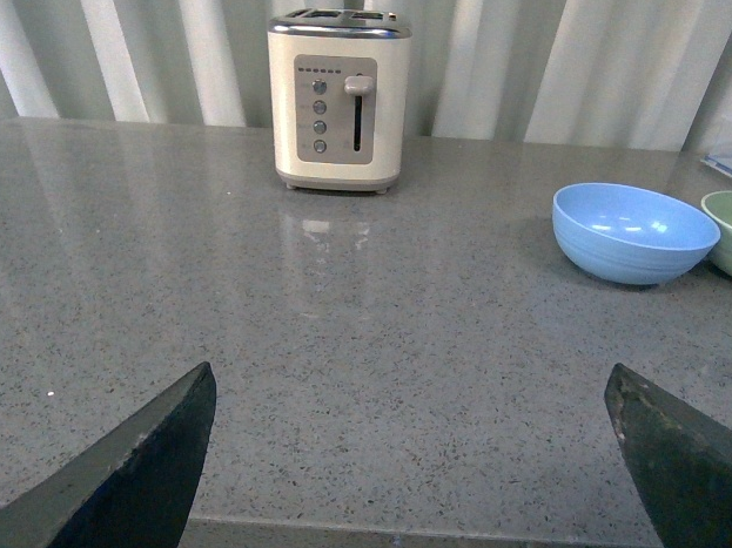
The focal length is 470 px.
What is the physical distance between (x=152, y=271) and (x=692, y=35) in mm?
796

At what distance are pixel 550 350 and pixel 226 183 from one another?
430mm

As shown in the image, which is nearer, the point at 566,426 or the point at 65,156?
the point at 566,426

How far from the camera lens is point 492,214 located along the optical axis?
20.91 inches

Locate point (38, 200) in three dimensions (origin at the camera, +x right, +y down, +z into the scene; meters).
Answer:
(-0.371, -0.084, 0.524)

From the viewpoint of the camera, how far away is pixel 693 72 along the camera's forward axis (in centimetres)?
71.8

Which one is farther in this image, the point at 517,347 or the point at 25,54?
the point at 25,54

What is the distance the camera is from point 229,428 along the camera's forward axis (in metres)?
0.264

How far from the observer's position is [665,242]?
430 mm

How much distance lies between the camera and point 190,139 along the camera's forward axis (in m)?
0.741

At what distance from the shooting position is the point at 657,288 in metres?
0.410

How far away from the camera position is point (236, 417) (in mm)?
271

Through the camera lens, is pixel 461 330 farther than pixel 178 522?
Yes

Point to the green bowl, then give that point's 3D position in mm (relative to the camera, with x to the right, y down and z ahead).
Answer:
(725, 228), at (304, -39, 395)

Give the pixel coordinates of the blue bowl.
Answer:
(632, 230)

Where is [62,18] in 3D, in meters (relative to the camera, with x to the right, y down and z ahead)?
(-0.480, -0.405, 0.738)

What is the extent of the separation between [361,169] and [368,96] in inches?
3.11

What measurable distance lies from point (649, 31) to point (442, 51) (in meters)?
0.307

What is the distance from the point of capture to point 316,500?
230mm
